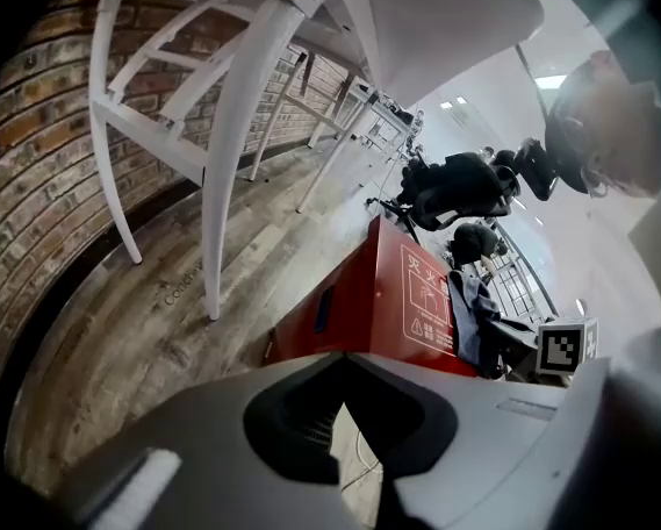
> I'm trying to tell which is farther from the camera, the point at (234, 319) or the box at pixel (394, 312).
the point at (234, 319)
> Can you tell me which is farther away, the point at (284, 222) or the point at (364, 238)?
the point at (364, 238)
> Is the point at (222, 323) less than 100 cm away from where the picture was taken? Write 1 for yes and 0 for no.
1
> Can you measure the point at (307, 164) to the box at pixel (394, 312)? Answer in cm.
158.3 cm
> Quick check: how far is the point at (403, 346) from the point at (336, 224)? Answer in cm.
105.7 cm
